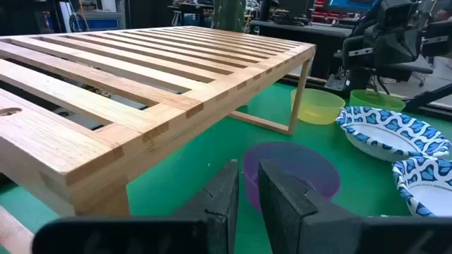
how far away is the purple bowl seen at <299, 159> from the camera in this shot 13 inches
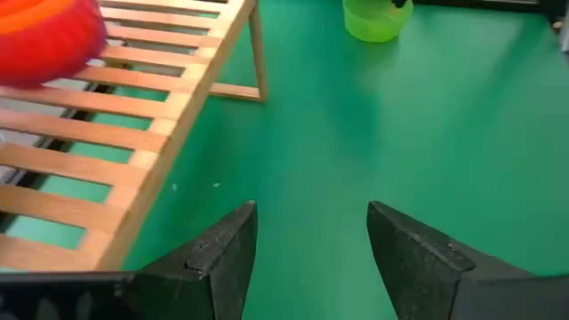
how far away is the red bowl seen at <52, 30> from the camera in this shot 8 inches
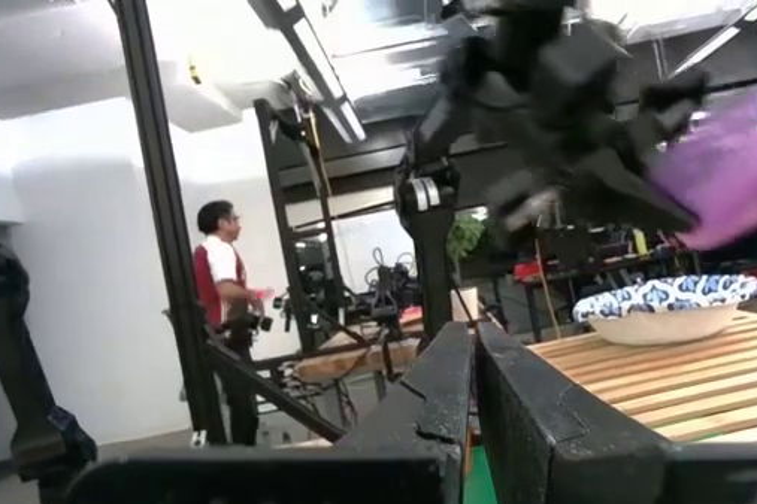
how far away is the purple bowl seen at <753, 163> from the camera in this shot 10 inches
